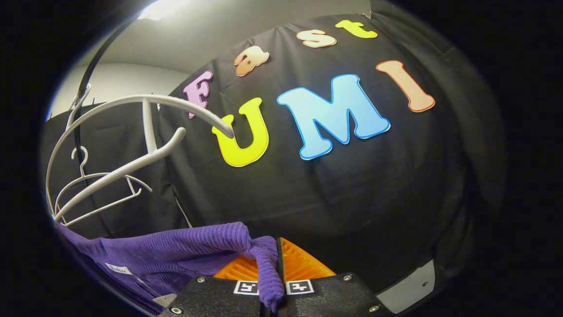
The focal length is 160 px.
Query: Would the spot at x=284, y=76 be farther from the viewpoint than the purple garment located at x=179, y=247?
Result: Yep.
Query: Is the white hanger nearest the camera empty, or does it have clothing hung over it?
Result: Empty
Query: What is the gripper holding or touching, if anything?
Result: The gripper appears to be holding part of a purple ribbed cloth between its orange fingers.
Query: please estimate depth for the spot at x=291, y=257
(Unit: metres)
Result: 0.099 m.
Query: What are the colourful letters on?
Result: The colourful letters are on a black cloth backdrop.
